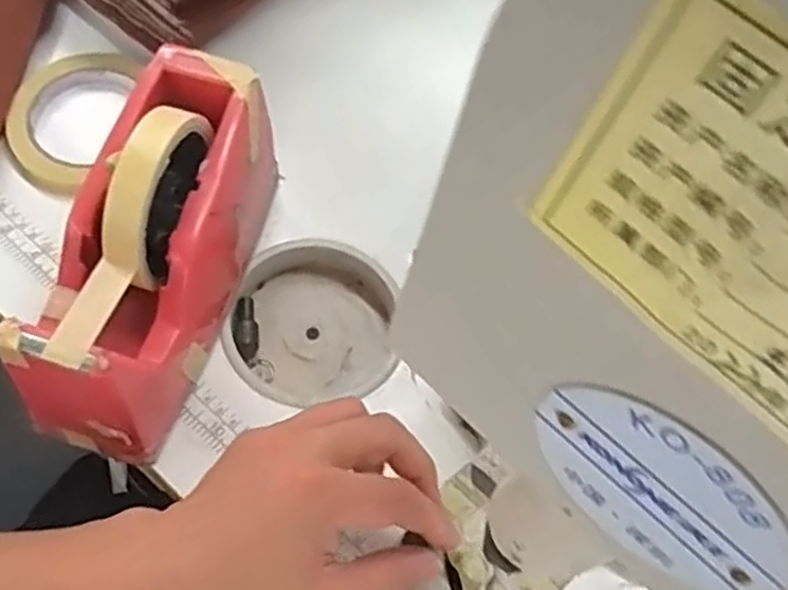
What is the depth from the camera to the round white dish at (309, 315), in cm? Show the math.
Edge pixels: (224, 324), (390, 324)
Physical span across the line of sight ≈ 10.2 cm
Apparent span = 390 - 224 = 166 px
Focal length ≈ 770 px
Depth = focal length × physical span / apparent span = 770 × 10.2 / 166 = 47.3 cm
